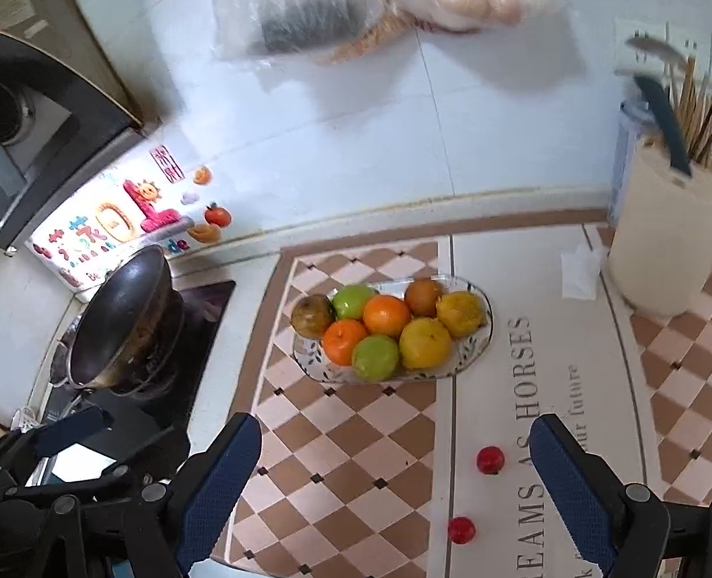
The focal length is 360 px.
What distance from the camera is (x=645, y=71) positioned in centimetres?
30.5

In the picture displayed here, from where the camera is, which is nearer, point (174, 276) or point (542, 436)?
point (542, 436)

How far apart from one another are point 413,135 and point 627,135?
0.31 meters

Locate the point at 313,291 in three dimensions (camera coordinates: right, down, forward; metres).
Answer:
(-0.071, 0.003, 0.601)

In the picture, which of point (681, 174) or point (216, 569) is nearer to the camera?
point (681, 174)

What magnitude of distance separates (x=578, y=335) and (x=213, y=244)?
2.277 feet

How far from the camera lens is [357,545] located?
1.078ft

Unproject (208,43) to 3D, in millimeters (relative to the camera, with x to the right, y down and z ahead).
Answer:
(-217, -346, 392)

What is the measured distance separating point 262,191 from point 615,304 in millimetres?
588

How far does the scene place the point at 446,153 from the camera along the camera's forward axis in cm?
50.6

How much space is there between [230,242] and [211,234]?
0.149ft

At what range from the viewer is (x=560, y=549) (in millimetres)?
249

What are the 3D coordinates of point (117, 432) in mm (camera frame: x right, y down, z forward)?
(-484, 267, 561)

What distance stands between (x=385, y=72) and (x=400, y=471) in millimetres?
498

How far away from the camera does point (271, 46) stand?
0.30 m

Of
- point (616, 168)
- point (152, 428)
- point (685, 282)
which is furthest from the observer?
point (152, 428)

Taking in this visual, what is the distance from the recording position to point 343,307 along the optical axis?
0.48 metres

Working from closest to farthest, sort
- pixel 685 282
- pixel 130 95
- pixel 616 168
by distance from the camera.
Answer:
pixel 685 282 < pixel 616 168 < pixel 130 95

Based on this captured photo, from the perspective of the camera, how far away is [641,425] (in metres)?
0.29

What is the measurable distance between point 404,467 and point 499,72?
508 millimetres

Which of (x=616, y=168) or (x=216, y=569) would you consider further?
(x=216, y=569)

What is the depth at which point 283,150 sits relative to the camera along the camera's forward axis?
537 millimetres

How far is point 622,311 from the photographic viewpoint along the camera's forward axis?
0.39 meters
